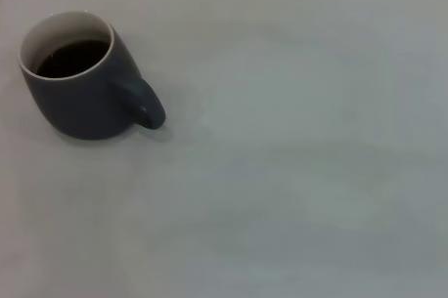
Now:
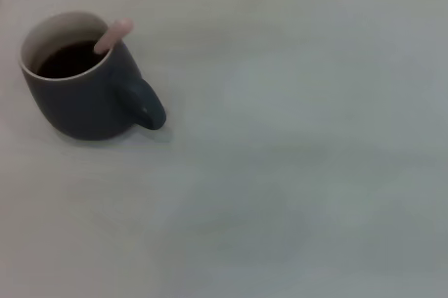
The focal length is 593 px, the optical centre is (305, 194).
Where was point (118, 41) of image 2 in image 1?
[117, 41]
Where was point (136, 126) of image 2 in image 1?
[135, 126]
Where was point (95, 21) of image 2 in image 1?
[94, 20]
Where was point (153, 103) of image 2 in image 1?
[152, 102]
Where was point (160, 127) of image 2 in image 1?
[160, 126]
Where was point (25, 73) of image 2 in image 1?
[25, 73]
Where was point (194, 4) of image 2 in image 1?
[193, 3]
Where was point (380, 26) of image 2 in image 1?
[379, 26]
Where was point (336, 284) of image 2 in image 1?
[336, 284]
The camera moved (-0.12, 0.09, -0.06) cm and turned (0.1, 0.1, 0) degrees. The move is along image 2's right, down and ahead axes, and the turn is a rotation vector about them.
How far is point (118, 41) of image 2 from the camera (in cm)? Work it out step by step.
Match in image 1: (117, 41)
Lens distortion: small
Without the rotation = (117, 41) rotated by (-0.1, -0.1, 0) degrees = (116, 42)
Parallax in x = 116 − 118 = -2 px, too small to triangulate
Depth ≈ 51.7 cm
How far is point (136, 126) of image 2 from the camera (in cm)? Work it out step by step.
Match in image 1: (135, 126)
Lens distortion: small
Without the rotation = (135, 126) rotated by (-0.1, -0.1, 0) degrees = (134, 127)
Parallax in x = 134 − 136 = -2 px, too small to triangulate
Depth ≈ 58.4 cm
